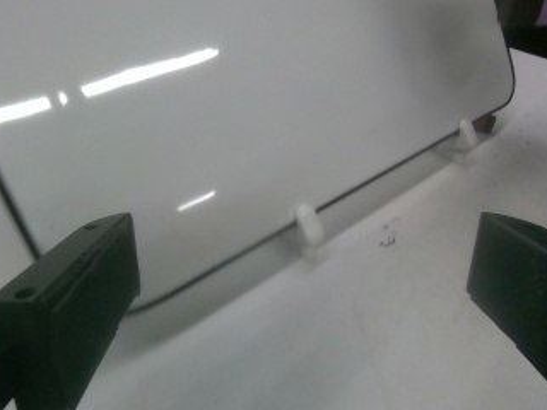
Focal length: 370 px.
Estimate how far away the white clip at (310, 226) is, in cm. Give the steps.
Real span ~ 2.4 cm
Opposite edges: (304, 206), (316, 247)
Span in the image = sqrt((316 - 304)**2 + (247 - 206)**2) = 43 px
Depth = focal length * real span / span in the image = 370 * 2.4 / 43 = 20.7 cm
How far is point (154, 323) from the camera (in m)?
0.191
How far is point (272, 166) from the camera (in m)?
0.202
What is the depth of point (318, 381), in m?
0.174
